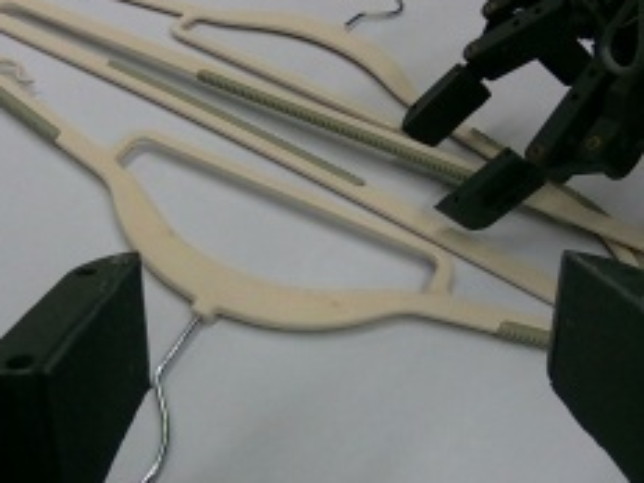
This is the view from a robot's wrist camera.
Tell me the distance from the viewpoint to the point at column 326, row 173.
A. 283 mm
B. 131 mm
Answer:
A
At what distance from the camera does the point at column 539, row 162 appear?
A. 227 mm
B. 1570 mm
C. 823 mm
D. 432 mm
Answer:
A
Is the gap between the camera and the point at column 476, row 365 smaller than 500 mm?
A. No
B. Yes
Answer:
B
Compute the depth of the point at column 204, row 420 in camera coordinates.
A. 107 mm
B. 191 mm
Answer:
B
distance from camera to the point at column 520, row 334?
A. 236 mm
B. 434 mm
Answer:
A
the depth at the point at column 367, row 437?
A. 198 mm
B. 98 mm
Answer:
A
Is the point at column 617, row 326 less than 100 mm from the camera?
A. Yes
B. No
Answer:
A
